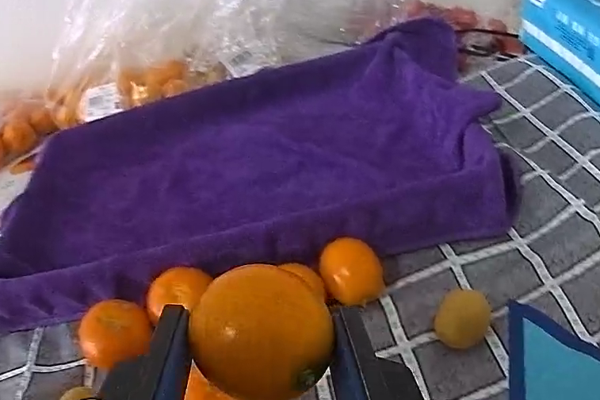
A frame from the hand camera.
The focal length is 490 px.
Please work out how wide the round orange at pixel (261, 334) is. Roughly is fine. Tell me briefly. Just about 3 centimetres.
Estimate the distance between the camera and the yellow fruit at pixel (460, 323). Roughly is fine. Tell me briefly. 20 centimetres or so.
